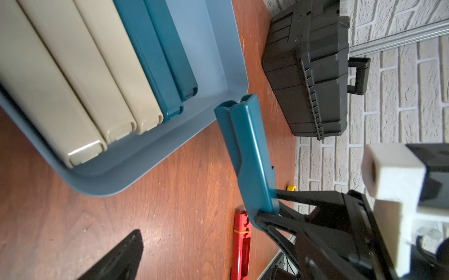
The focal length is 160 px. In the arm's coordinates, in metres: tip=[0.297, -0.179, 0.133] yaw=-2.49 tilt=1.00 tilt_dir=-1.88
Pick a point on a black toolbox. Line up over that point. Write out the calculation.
Black toolbox: pixel (306, 59)
Spot straight below the gripper: (131, 195)
Gap right in the image ≈ 0.325 m
Gap up in the image ≈ 0.240 m
Image right, in the arm's axes = (cos(yaw), sin(yaw)) = (cos(-2.49), sin(-2.49)) = (-0.795, -0.606)
Image up, in the arm's axes = (-sin(yaw), cos(yaw)) = (0.606, -0.795)
Move = gap right × image right + gap up × image up = 0.325 × (-0.795, -0.606) + 0.240 × (0.606, -0.795) = (-0.113, -0.388) m
Goal = tip + move = (0.297, -0.179) + (-0.113, -0.388) = (0.184, -0.567) m
Distance to move = √((-0.113)² + (-0.388)²) = 0.404 m
Already lined up (within 0.02 m)? 0.404 ≥ 0.02, so no
